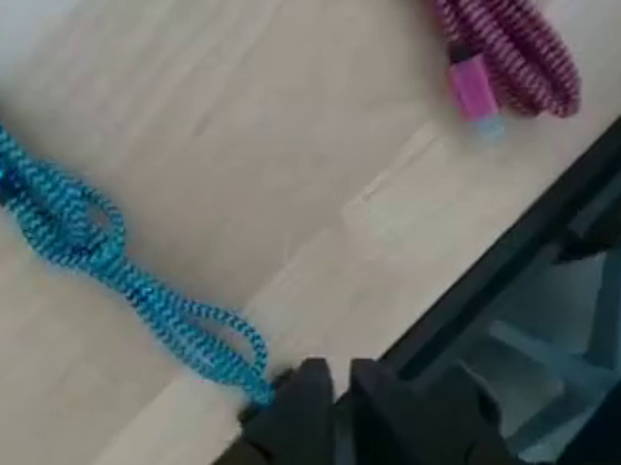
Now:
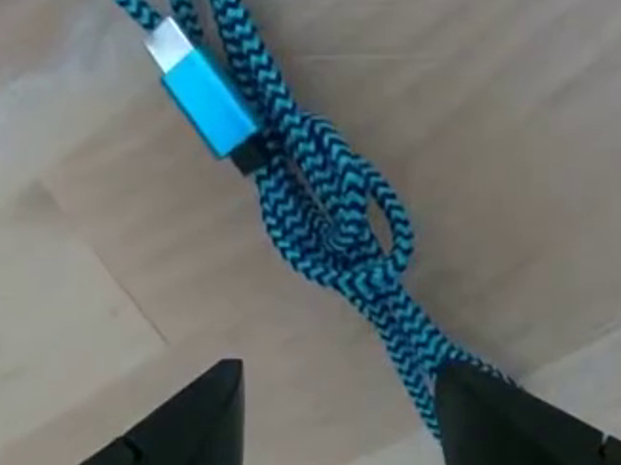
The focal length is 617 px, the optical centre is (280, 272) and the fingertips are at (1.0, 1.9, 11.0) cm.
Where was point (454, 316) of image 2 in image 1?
[181, 280]
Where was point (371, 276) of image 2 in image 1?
[104, 255]
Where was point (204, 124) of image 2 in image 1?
out of view
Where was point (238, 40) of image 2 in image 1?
out of view
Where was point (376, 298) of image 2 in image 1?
[114, 272]
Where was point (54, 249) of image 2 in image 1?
out of view
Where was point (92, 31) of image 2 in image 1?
out of view
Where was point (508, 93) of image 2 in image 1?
[174, 125]
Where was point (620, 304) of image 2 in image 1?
[283, 244]
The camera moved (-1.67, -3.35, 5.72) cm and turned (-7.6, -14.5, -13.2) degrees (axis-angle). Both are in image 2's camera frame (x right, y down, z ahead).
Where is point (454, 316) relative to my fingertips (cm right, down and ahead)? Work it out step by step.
Same point in image 1: (181, 280)
Lens distortion: small
Without the rotation = (181, 280) rotated by (7.6, 14.5, 13.2) degrees = (347, 193)
Shift in y = 193 − 316 = -123 px
Pixels from centre = 193 − 272 = -79 px
Depth = (focal length × move down − pixels from centre × move ahead) ÷ shift = (617 × (-3.35) − (-79) × 5.72) ÷ (-123) = (-2066.95 − (-451.88)) ÷ (-123) = -1615.07 ÷ (-123) = 13.1 cm
Right of the camera = (x − centre x) × depth ÷ focal length = (454 − 280) × 13.1 ÷ 617 = 3.7 cm
Down from the camera = (y − centre y) × depth ÷ focal length = (316 − 272) × 13.1 ÷ 617 = 0.9 cm
Offset = (right, down, depth) − fingertips = (3.7, 0.9, 13.1) − (1.0, 1.9, 11.0) = (2.7, -1.0, 2.1) cm
Between the fingers? no
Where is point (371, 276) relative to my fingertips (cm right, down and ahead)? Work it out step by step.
Same point in image 1: (104, 255)
Lens distortion: small
Without the rotation = (104, 255) rotated by (7.6, 14.5, 13.2) degrees = (280, 153)
Shift in y = 153 − 276 = -123 px
Pixels from centre = 153 − 272 = -119 px
Depth = (focal length × move down − pixels from centre × move ahead) ÷ shift = (617 × (-3.35) − (-119) × 5.72) ÷ (-123) = (-2066.95 − (-680.68)) ÷ (-123) = -1386.27 ÷ (-123) = 11.3 cm
Right of the camera = (x − centre x) × depth ÷ focal length = (371 − 280) × 11.3 ÷ 617 = 1.7 cm
Down from the camera = (y − centre y) × depth ÷ focal length = (276 − 272) × 11.3 ÷ 617 = 0.1 cm
Offset = (right, down, depth) − fingertips = (1.7, 0.1, 11.3) − (1.0, 1.9, 11.0) = (0.7, -1.8, 0.3) cm
Between the fingers? maybe
